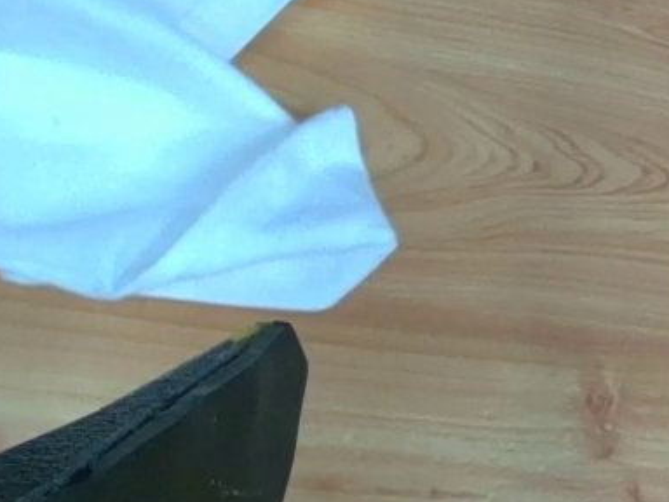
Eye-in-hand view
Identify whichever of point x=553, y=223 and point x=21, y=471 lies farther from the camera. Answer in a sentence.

The farther one is point x=553, y=223.

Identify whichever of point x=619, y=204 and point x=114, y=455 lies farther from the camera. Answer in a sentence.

The farther one is point x=619, y=204.

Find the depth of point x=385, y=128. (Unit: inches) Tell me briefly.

16.9 inches or so.

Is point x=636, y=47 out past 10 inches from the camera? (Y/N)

Y

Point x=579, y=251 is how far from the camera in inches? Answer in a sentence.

Its depth is about 17.0 inches.

